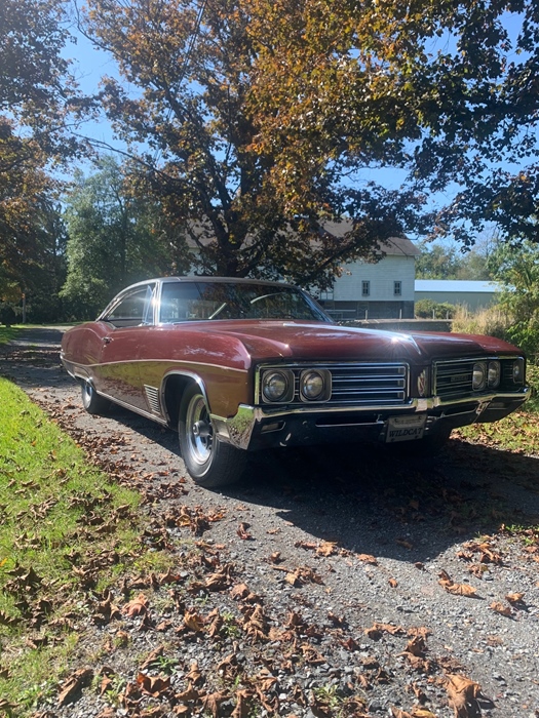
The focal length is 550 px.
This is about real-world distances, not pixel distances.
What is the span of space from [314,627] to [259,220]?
1140cm

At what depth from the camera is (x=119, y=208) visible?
3919 cm

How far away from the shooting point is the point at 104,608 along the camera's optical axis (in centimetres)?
259

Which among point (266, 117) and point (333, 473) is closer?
point (333, 473)

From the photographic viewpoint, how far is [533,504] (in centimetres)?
415

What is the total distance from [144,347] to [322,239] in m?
10.7

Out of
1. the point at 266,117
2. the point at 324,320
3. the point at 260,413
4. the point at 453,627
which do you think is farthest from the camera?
the point at 266,117

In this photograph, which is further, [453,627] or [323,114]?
[323,114]

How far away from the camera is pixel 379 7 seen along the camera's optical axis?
23.3ft

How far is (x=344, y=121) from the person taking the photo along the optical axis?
8047mm

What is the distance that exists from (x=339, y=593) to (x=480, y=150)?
8.51 metres

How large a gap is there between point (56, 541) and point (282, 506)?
5.07 ft

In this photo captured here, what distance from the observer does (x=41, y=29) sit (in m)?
14.5

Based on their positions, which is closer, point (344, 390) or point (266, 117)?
point (344, 390)

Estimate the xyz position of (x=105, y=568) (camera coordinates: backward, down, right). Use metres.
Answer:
(-2.99, 1.13, -0.89)

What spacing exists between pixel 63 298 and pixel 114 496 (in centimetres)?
4732

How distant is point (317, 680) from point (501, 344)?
3279 mm

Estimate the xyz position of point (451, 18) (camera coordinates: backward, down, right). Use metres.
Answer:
(-7.66, -4.71, 2.51)

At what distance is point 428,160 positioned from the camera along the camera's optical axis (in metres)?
9.35

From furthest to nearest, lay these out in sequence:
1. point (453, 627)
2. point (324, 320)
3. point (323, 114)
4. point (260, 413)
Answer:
point (323, 114)
point (324, 320)
point (260, 413)
point (453, 627)

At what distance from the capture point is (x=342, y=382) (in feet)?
11.8

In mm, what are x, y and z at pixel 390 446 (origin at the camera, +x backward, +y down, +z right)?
(-5535, 877, 1210)

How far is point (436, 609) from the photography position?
8.77 feet
